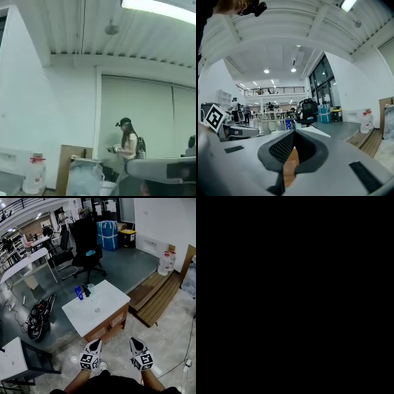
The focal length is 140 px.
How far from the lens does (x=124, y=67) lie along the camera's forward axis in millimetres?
3331

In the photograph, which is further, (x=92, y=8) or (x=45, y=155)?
(x=45, y=155)

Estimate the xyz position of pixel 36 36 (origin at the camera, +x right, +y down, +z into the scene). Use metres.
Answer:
(-0.888, -1.041, 2.158)

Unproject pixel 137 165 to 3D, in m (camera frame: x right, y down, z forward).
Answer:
(0.061, 0.089, 0.204)

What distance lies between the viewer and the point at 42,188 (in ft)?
6.148

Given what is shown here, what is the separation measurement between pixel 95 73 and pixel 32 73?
135.5 centimetres

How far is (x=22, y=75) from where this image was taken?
2.900 m

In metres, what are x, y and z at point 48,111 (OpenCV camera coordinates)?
(-0.956, 0.259, 2.776)

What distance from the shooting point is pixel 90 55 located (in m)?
3.267

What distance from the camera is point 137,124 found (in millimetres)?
3217

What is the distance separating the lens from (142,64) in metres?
3.432

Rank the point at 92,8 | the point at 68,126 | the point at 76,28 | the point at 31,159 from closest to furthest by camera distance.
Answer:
the point at 31,159
the point at 92,8
the point at 76,28
the point at 68,126

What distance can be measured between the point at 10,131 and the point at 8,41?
2.329 metres

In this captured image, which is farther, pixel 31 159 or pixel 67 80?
pixel 67 80

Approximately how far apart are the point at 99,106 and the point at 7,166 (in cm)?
222.1

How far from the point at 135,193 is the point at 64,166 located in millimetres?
1398

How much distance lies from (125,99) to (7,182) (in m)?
2.828

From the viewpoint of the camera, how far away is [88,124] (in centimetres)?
288.0

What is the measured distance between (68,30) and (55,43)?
453 millimetres

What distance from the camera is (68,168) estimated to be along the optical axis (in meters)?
2.491

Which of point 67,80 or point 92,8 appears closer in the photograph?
point 92,8

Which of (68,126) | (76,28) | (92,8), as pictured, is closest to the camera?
(92,8)

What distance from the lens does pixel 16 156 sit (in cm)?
225.9
